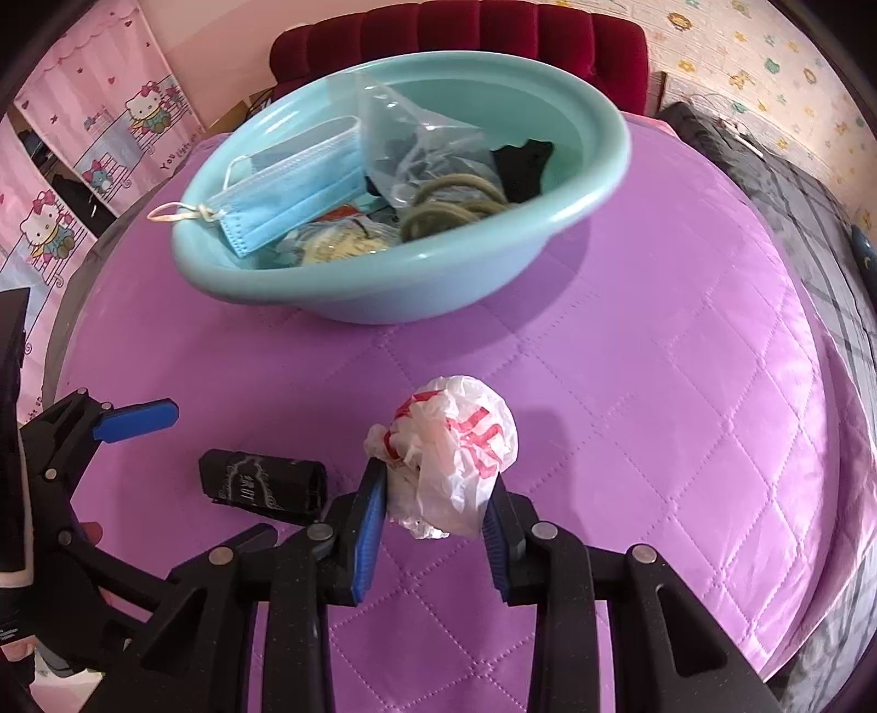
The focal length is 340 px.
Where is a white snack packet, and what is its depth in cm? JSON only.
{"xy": [449, 441], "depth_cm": 9.6}
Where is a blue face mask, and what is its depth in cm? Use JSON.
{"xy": [302, 176], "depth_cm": 14.8}
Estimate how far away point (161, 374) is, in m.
0.214
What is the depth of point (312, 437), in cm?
17.8
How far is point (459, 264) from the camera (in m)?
0.093
